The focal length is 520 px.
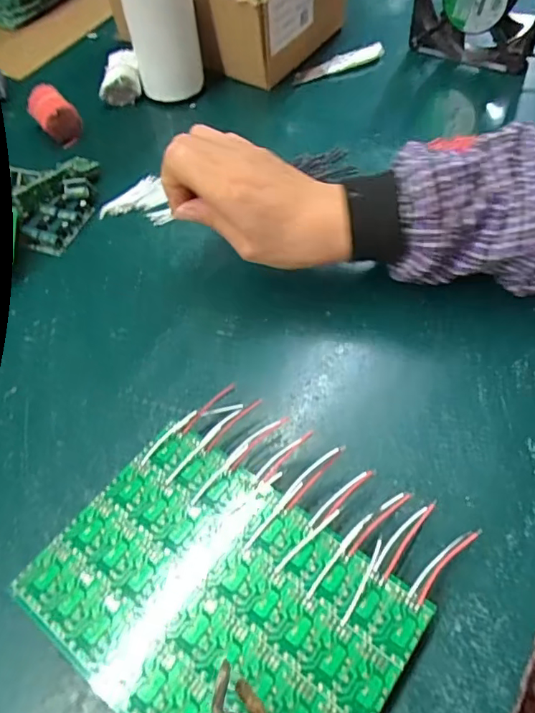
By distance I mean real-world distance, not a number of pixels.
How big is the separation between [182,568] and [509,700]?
157mm

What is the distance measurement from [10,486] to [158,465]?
0.090 metres

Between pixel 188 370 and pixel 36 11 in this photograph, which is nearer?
pixel 188 370

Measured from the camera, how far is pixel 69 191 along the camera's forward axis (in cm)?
43.3

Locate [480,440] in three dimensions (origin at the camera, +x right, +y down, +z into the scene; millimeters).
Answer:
(122, 48, 300)

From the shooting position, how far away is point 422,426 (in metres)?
0.309

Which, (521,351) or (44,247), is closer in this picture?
(521,351)

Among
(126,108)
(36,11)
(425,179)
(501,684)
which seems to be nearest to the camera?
(501,684)

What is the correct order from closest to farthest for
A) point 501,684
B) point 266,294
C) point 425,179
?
point 501,684 → point 425,179 → point 266,294

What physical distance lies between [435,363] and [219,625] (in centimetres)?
19.9

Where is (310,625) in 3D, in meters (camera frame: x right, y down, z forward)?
(0.020, 0.123, 0.239)

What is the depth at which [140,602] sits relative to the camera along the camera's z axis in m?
0.249

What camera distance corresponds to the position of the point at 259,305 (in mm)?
374

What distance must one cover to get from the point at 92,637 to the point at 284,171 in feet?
0.916

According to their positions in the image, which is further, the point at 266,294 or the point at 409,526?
the point at 266,294

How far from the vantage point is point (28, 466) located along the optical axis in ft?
1.015

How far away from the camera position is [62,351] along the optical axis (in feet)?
1.177

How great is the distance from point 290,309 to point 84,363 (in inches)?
5.72

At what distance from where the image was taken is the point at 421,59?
0.557 meters

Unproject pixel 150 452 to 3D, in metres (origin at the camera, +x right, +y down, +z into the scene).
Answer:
(-0.066, 0.054, 0.296)

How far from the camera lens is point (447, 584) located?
25.7 cm

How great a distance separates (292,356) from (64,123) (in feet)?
1.088

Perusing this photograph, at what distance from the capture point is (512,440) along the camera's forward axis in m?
0.298
